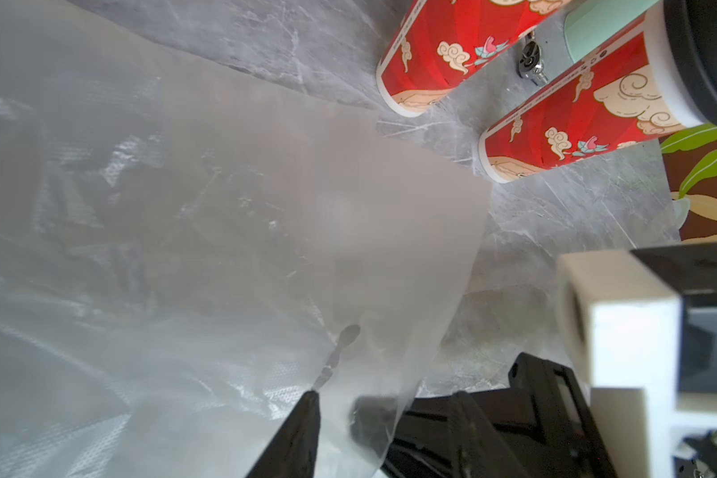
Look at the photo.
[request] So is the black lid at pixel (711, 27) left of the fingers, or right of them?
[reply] right
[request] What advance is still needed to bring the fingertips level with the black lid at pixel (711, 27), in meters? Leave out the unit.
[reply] 0.131
